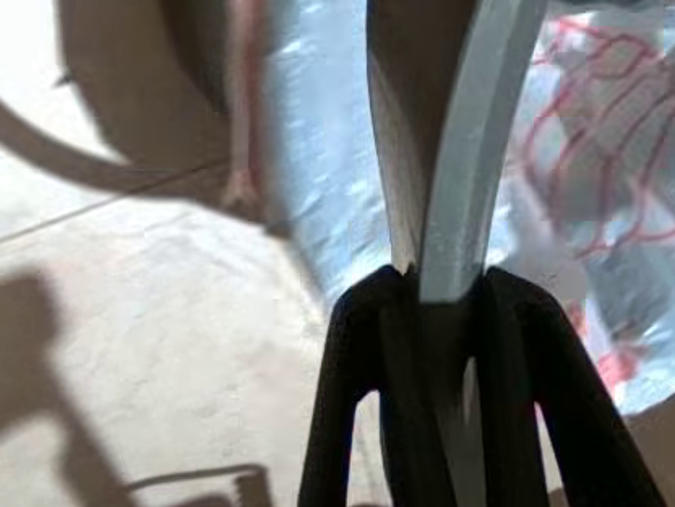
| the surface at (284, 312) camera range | 67 centimetres |
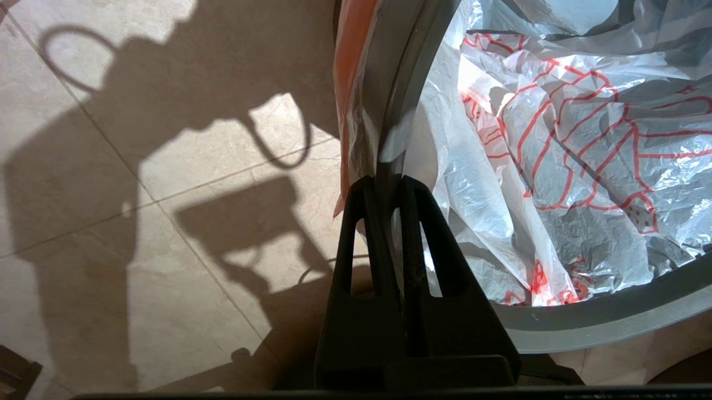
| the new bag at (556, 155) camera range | 22 centimetres |
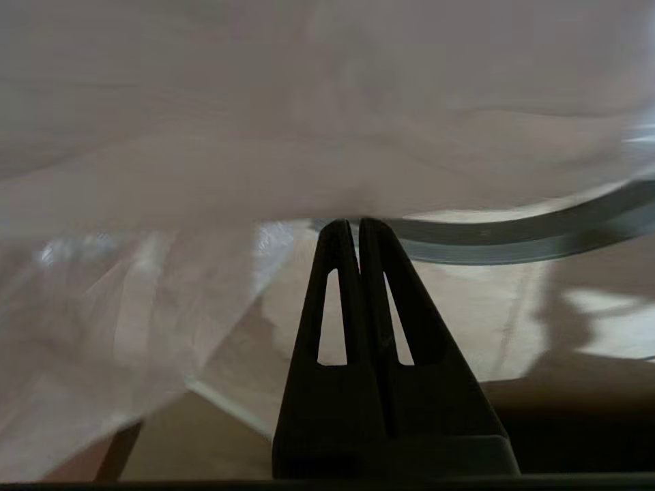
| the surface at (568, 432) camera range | 43 centimetres |
